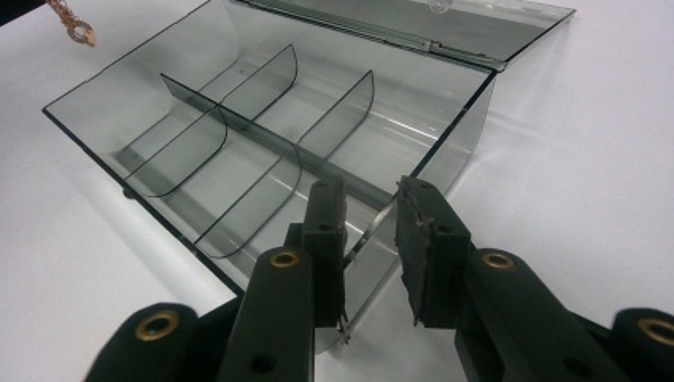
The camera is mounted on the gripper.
### I want to know how far the point at (212, 290) is from the camera. In millimeters, please. Tell me briefly.
151 mm, roughly.

### Is the point at (104, 62) or is the point at (127, 123) the farther one from the camera? Answer in a sentence.
The point at (104, 62) lies farther out.

### Kindly provide the distance between the point at (530, 59) and the point at (104, 62). In millimeters, please. Tell me briefly.
Roughly 325 mm.

### How far away from the viewer does the point at (453, 260) sit? In millimeters, please. Tell me briefly.
72 mm from the camera.

